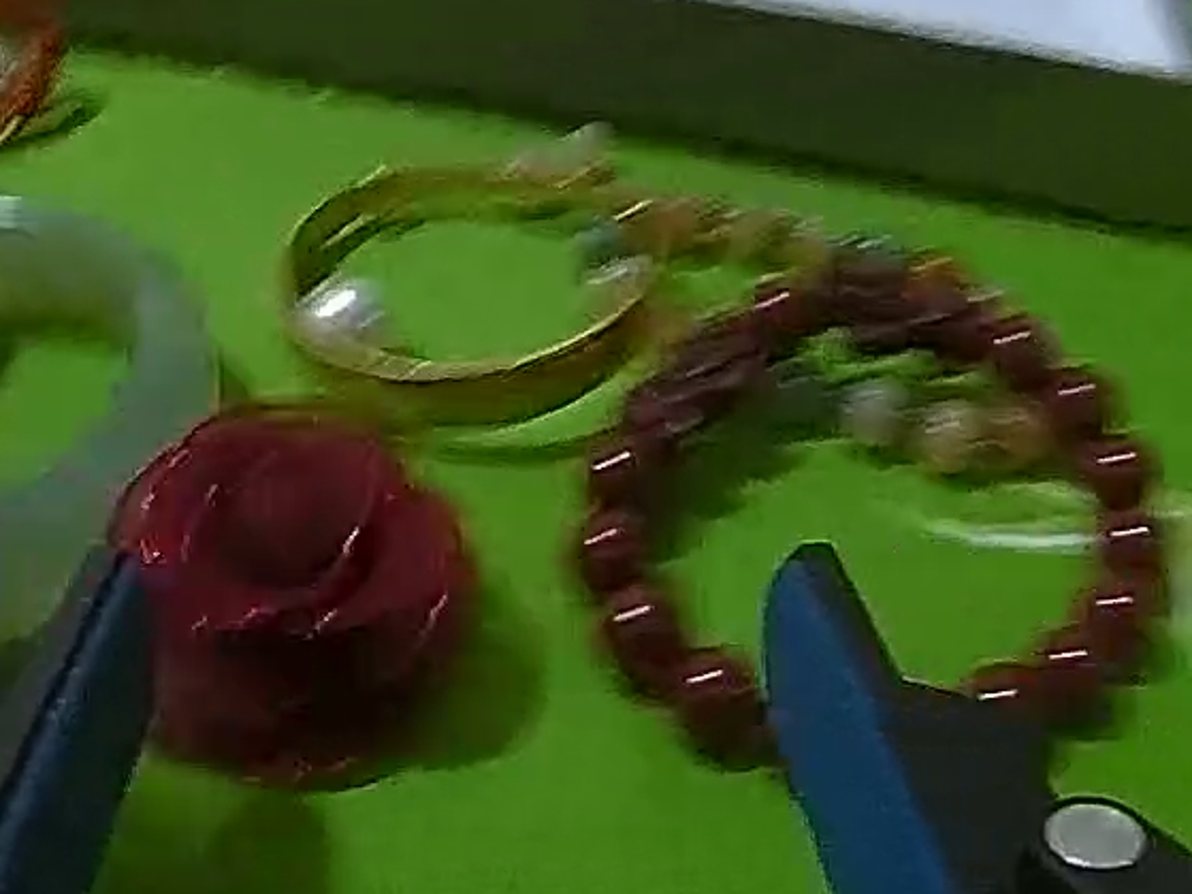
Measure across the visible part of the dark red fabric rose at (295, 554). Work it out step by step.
Actual size: about 4.4 cm
Edge pixels: (269, 409), (338, 780)
Size in the image = sqrt((338 - 269)^2 + (780 - 409)^2) = 377 px
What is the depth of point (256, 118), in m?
0.252
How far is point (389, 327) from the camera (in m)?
0.201
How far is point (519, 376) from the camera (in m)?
0.183
